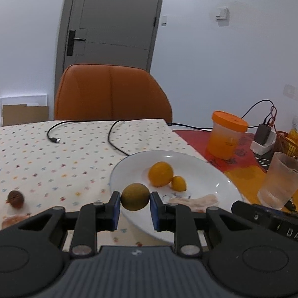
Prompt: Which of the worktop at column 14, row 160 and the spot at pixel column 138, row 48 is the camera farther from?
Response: That's the spot at pixel column 138, row 48.

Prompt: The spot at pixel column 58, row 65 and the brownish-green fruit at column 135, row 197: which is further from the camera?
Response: The spot at pixel column 58, row 65 is farther.

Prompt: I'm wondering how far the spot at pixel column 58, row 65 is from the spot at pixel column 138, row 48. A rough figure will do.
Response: Just about 29in.

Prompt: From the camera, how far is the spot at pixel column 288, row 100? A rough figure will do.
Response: Maybe 24in.

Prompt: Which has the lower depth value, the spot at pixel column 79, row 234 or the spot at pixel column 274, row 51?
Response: The spot at pixel column 79, row 234 is nearer the lens.

